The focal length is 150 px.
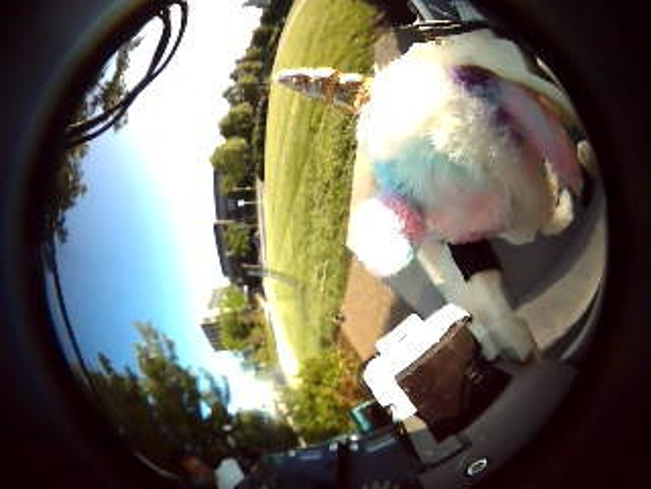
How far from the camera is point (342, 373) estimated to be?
4.997 feet

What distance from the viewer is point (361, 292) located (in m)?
1.448

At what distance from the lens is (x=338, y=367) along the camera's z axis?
5.269 ft

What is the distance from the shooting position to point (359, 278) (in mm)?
1457

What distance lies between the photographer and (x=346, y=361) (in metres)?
1.672

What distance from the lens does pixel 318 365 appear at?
164.3cm

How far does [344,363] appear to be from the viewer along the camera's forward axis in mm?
1649

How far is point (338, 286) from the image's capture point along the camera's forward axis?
183.3cm

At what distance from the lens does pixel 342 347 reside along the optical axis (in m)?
1.901
